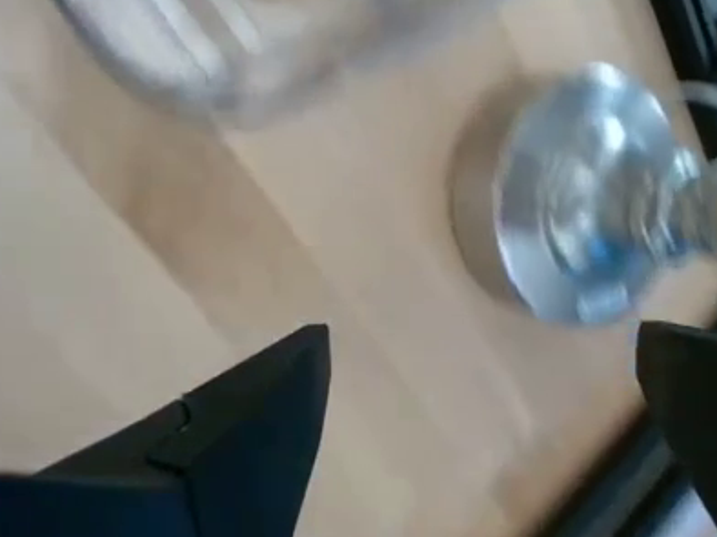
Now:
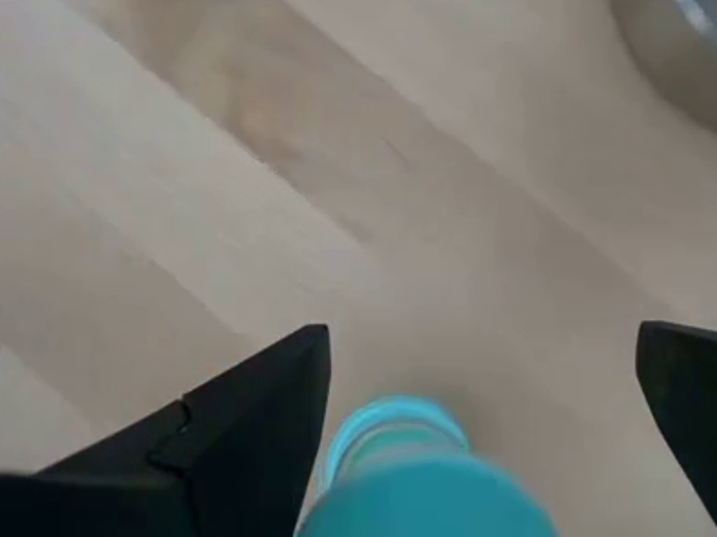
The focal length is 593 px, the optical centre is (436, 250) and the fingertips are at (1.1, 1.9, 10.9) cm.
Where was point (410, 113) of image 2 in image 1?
[287, 238]
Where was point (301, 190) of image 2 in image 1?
[182, 286]
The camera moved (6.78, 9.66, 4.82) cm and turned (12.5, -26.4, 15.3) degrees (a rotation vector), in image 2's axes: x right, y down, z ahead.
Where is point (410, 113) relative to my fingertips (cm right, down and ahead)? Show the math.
In image 1: (287, 238)
Lens distortion: small
Without the rotation = (287, 238) rotated by (-12.5, 26.4, -15.3) degrees = (583, 373)
Shift in y = 373 - 113 = 260 px
Pixels from centre = 373 - 250 = 123 px
Depth = (focal length × move down - pixels from centre × move ahead) / shift = (593 × 9.66 - 123 × 4.82) / 260 = (5728.38 - 592.86) / 260 = 5135.52 / 260 = 19.8 cm
Right of the camera = (x - centre x) × depth / focal length = (410 - 436) × 19.8 / 593 = -0.9 cm
Down from the camera = (y - centre y) × depth / focal length = (113 - 250) × 19.8 / 593 = -4.6 cm
Offset = (right, down, depth) - fingertips = (-0.9, -4.6, 19.8) - (1.1, 1.9, 10.9) = (-2.0, -6.5, 8.9) cm
Between the fingers? no
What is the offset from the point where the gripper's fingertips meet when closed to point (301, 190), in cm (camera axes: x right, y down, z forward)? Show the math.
In image 1: (182, 286)
Lens distortion: small
Without the rotation = (182, 286) rotated by (-12.5, 26.4, -15.3) degrees = (498, 441)
Shift in y = 441 - 190 = 251 px
Pixels from centre = 441 - 250 = 191 px
Depth = (focal length × move down - pixels from centre × move ahead) / shift = (593 × 9.66 - 191 × 4.82) / 251 = (5728.38 - 920.62) / 251 = 4807.76 / 251 = 19.2 cm
Right of the camera = (x - centre x) × depth / focal length = (301 - 436) × 19.2 / 593 = -4.4 cm
Down from the camera = (y - centre y) × depth / focal length = (190 - 250) × 19.2 / 593 = -1.9 cm
Offset = (right, down, depth) - fingertips = (-4.4, -1.9, 19.2) - (1.1, 1.9, 10.9) = (-5.5, -3.8, 8.3) cm
Between the fingers? no
